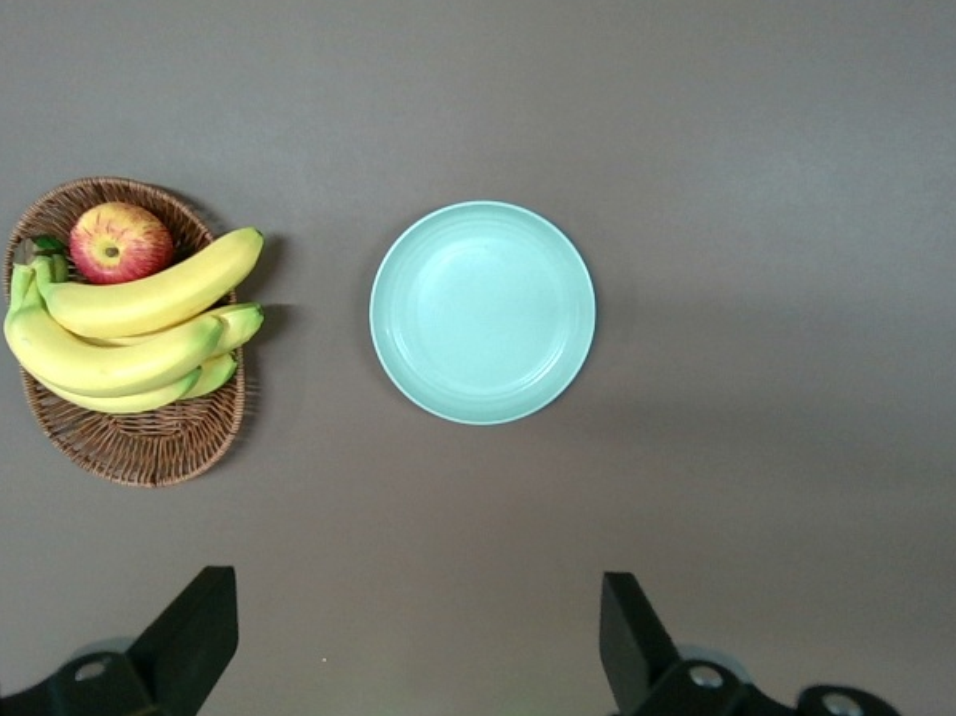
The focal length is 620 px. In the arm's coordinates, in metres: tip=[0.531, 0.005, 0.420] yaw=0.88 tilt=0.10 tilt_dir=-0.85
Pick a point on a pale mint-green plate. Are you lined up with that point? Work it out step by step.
Pale mint-green plate: pixel (483, 301)
Going straight down, the gripper lands at: (455, 354)
Gap right in the image: about 0.027 m
Gap up in the image: about 0.049 m
Image right, in the arm's axes = (cos(yaw), sin(yaw)) = (cos(0.88), sin(0.88)) = (0.637, 0.771)
Image up, in the arm's axes = (-sin(yaw), cos(yaw)) = (-0.771, 0.637)
Move = gap right * image right + gap up * image up = 0.027 * (0.637, 0.771) + 0.049 * (-0.771, 0.637) = (-0.021, 0.052) m
New position = tip + move = (0.531, 0.005) + (-0.021, 0.052) = (0.510, 0.057) m
Length of the move = sqrt((-0.021)^2 + 0.052^2) = 0.056 m
Lined up (within 0.02 m)? 0.056 >= 0.02, so no
